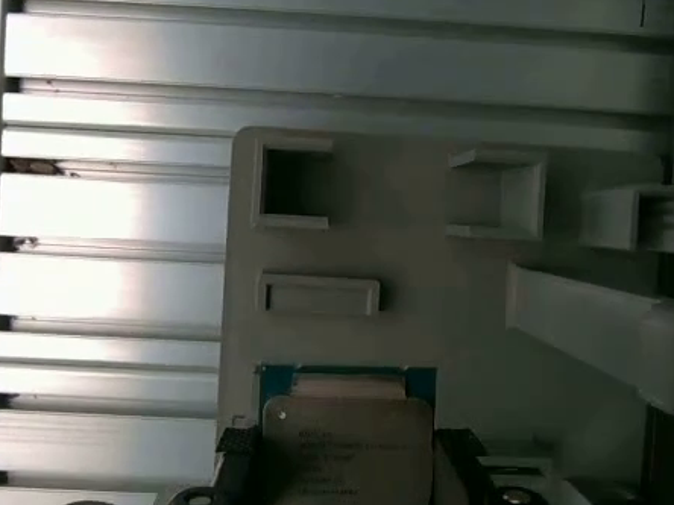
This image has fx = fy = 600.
Report the depth value at the tray located at (433, 305). It's about 30.2 cm away.
which one is more distant the spot at (144, 152) or the spot at (374, 461) It would be the spot at (144, 152).
Tell me the distance between the camera and the spot at (425, 65). 29.8 cm from the camera.
So is the spot at (176, 249) further from the camera than 13 cm, would you say? Write 1 for yes and 0 for no. 1
